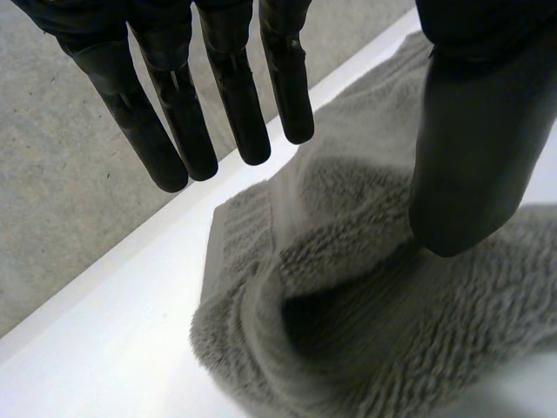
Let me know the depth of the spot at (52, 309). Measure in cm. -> 49.7
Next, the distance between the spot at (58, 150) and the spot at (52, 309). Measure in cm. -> 24.7
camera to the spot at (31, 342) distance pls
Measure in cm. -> 43.3
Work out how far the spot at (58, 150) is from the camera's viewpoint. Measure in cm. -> 54.2
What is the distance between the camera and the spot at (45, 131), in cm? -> 53.0
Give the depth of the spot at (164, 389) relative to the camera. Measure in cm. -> 20.4
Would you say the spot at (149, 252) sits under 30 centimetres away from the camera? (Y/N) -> N
